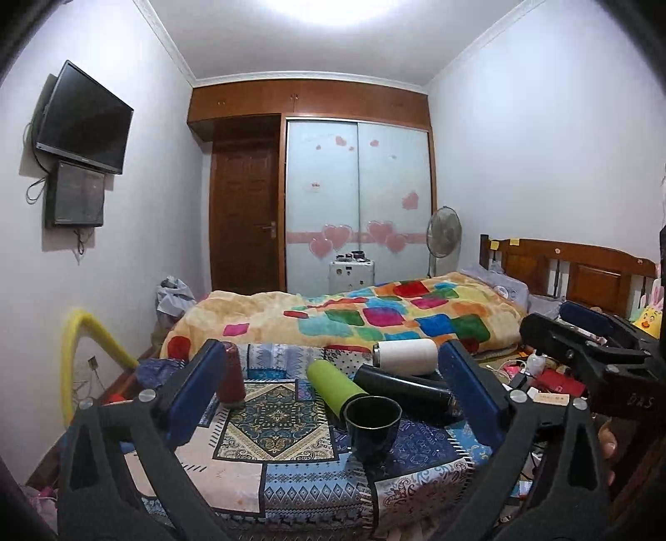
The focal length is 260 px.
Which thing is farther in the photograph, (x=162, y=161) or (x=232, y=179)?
(x=232, y=179)

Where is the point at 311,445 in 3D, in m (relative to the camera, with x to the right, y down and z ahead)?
(-0.034, 0.270, 0.319)

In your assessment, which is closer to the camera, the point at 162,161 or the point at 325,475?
the point at 325,475

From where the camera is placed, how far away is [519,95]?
1.038 m

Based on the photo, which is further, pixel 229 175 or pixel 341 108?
pixel 229 175

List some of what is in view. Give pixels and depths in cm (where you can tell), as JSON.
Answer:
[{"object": "black flask", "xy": [403, 389], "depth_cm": 39.4}, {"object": "lime green bottle", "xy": [335, 389], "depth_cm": 39.9}, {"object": "bed", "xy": [374, 316], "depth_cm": 101.2}, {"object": "dark green cup", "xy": [372, 426]}, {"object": "white flask", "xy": [406, 355], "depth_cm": 49.8}, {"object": "red bottle", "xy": [231, 374], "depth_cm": 39.6}]

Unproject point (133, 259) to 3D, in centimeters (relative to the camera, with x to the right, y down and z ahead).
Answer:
(-136.0, -5.9, 134.5)

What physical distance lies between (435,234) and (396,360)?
5.426ft

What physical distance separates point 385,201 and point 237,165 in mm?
1788

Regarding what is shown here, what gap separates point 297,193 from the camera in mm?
2298

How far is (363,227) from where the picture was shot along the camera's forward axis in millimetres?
2400

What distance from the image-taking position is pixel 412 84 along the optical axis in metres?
2.213

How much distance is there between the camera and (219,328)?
810 mm

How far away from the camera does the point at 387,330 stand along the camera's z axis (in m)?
0.911

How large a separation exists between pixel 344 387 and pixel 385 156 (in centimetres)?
238.6

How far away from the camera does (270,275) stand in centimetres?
292.5

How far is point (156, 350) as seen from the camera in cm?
152.3

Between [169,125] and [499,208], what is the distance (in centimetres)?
276.0
